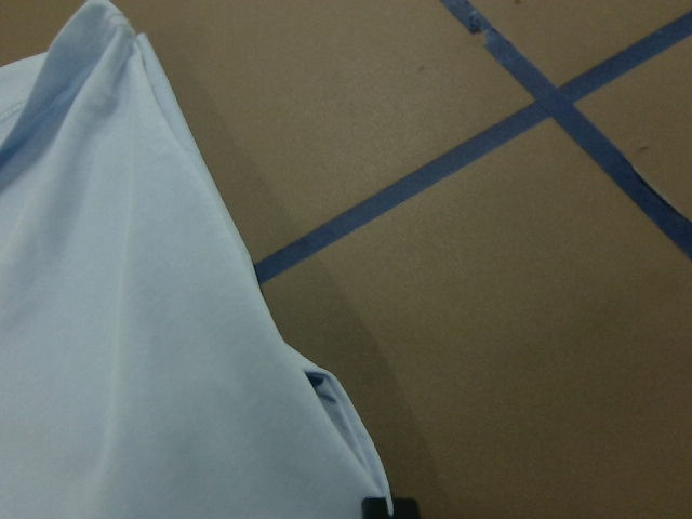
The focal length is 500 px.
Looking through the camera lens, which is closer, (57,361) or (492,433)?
(492,433)

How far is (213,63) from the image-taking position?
27.1cm

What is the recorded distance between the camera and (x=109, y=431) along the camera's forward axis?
0.19 m

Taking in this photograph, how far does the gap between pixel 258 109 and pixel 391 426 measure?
16.3 cm

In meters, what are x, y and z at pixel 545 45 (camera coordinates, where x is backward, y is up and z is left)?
(-0.220, 0.094, -0.087)

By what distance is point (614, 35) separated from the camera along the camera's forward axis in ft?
0.70

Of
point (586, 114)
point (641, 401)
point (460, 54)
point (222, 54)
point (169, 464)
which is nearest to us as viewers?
point (641, 401)

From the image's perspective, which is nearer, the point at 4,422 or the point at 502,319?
the point at 502,319

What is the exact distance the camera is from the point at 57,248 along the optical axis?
0.24 meters

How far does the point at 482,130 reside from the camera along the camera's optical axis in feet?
0.69

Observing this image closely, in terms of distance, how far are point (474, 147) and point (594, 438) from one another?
0.12 meters

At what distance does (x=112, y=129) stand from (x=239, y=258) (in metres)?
0.12

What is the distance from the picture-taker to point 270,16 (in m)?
0.27

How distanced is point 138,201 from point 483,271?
0.15 m

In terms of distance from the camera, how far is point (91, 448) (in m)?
0.20

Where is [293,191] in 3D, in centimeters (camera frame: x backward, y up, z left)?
(-22.3, 2.9, 2.4)

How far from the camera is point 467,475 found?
16.1 cm

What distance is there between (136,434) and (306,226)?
104 mm

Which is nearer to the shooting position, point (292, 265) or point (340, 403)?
point (340, 403)

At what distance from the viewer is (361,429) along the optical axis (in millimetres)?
172

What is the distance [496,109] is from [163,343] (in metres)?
0.17

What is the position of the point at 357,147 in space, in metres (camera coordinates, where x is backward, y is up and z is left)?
(-0.224, 0.049, -0.004)

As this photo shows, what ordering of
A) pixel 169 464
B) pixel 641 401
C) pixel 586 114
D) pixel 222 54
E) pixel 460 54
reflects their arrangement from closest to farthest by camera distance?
pixel 641 401
pixel 169 464
pixel 586 114
pixel 460 54
pixel 222 54
